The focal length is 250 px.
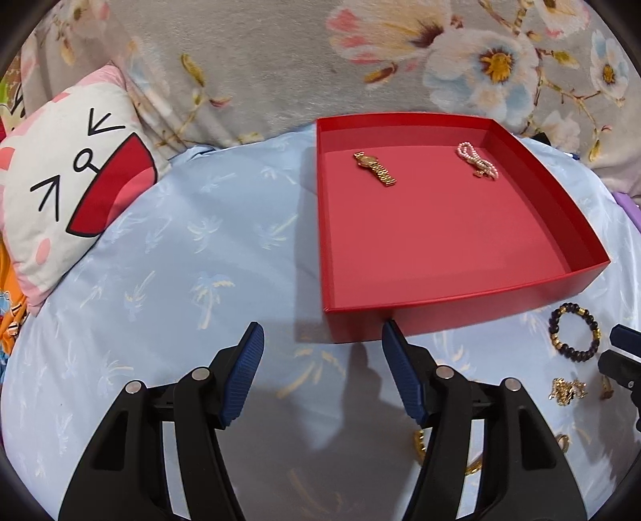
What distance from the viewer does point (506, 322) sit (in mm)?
135

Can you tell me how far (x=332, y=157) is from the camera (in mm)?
277

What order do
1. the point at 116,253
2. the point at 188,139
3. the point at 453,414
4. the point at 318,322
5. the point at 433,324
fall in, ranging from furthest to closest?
1. the point at 188,139
2. the point at 116,253
3. the point at 318,322
4. the point at 433,324
5. the point at 453,414

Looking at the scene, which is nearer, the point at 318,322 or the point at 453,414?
the point at 453,414

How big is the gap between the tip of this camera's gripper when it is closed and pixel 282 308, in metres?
0.046

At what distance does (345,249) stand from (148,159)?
0.356 m

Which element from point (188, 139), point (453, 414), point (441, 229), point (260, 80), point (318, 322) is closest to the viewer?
point (453, 414)

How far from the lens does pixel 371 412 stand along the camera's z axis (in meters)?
0.115

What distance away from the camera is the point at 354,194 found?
231 mm

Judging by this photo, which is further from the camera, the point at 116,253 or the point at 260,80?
the point at 260,80

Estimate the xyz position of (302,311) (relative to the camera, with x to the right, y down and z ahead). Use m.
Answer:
(-0.012, 0.035, 0.164)

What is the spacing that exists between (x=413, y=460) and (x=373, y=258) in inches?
5.58

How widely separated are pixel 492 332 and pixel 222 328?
0.619ft

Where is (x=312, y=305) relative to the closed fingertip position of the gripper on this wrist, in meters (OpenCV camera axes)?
(-0.005, -0.003, 0.037)

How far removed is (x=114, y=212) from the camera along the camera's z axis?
0.271 m

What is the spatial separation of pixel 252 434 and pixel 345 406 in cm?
5.6

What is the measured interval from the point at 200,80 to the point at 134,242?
270 mm

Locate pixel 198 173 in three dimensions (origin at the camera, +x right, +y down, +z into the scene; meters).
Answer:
(-0.172, -0.122, 0.303)

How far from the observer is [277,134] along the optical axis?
380 mm

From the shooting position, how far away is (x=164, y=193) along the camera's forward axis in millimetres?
278

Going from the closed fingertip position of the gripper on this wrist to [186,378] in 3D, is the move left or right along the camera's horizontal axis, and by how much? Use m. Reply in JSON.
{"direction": "left", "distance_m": 0.046}

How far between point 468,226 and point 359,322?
0.147 m

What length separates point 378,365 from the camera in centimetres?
13.4

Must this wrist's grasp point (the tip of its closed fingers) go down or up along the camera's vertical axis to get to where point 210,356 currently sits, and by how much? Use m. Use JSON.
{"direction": "down", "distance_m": 0.030}

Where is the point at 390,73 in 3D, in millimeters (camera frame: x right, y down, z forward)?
(104, -276, 278)

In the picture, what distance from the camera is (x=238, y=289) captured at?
18.3 centimetres
